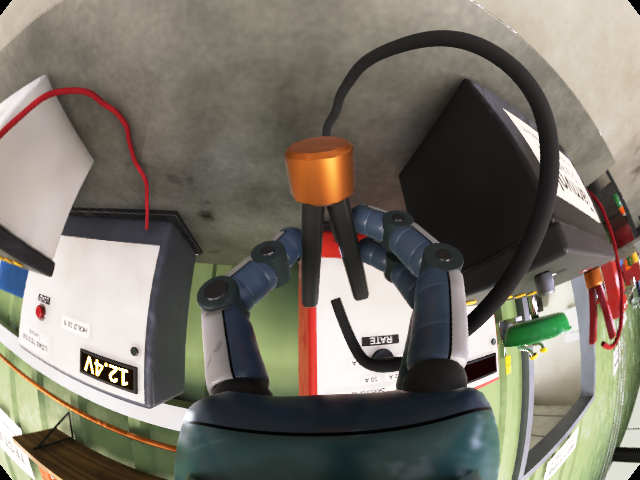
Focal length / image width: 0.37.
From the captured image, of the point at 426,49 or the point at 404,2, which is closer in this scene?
the point at 404,2

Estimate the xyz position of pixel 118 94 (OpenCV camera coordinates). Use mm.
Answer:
(-220, -159, 154)

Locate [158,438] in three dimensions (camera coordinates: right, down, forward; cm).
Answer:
(-52.3, 64.3, 43.6)

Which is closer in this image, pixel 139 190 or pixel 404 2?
pixel 404 2

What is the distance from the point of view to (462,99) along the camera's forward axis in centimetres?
16.9

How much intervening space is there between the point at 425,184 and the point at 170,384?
0.536 meters

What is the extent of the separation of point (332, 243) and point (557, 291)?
12.639ft

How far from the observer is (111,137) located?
0.667 ft

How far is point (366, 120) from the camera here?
0.749 feet

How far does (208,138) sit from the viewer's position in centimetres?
24.1

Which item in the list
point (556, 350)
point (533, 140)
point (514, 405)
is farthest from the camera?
point (556, 350)

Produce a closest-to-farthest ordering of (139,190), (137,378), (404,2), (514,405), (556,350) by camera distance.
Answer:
(404,2) → (137,378) → (139,190) → (514,405) → (556,350)

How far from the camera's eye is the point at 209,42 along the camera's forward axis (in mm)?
136

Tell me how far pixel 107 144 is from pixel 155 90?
0.437 ft

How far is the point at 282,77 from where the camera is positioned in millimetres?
180

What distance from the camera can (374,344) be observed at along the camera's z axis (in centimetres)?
35.5

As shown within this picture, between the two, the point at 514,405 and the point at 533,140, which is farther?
the point at 514,405

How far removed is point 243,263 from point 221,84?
0.191 metres

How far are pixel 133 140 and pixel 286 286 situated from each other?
61.7cm

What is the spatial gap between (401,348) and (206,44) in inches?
19.07

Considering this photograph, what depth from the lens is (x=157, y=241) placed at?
1.170 ft

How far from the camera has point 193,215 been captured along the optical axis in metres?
0.399

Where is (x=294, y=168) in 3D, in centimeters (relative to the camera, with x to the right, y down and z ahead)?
(-0.9, -2.6, 8.3)
